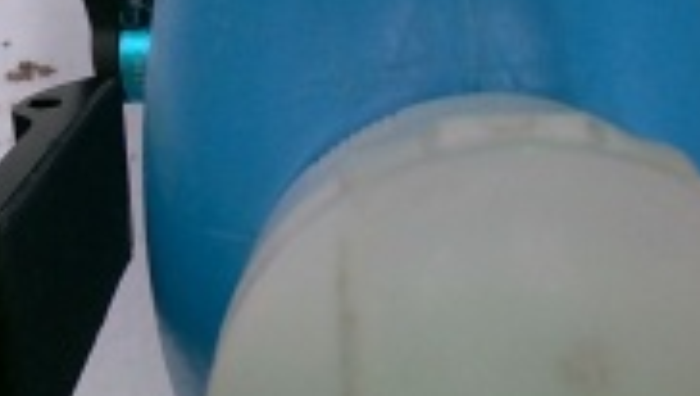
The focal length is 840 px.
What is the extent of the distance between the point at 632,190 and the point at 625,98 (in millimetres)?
15

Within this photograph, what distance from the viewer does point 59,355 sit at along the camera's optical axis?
0.294 feet

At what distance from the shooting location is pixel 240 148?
6.4cm

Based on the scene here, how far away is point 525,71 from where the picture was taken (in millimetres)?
62

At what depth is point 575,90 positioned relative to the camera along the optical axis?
6.3 cm

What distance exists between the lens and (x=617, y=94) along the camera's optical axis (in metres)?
0.06

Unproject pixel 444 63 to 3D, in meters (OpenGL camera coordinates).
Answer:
(0.007, 0.010, -0.061)

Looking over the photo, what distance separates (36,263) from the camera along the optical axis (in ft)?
0.27

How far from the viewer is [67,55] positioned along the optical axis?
0.27 metres

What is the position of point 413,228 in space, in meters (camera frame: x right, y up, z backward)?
(0.004, -0.002, -0.050)

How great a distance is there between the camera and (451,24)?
6.1 centimetres

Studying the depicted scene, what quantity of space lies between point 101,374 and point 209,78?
0.24m

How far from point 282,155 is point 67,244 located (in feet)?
0.13

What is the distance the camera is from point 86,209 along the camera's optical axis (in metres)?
0.10

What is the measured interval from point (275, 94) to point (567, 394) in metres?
0.03

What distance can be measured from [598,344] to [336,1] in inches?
1.22

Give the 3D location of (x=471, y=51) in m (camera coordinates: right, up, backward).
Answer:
(0.009, 0.011, -0.061)

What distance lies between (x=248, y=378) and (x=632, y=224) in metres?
0.02
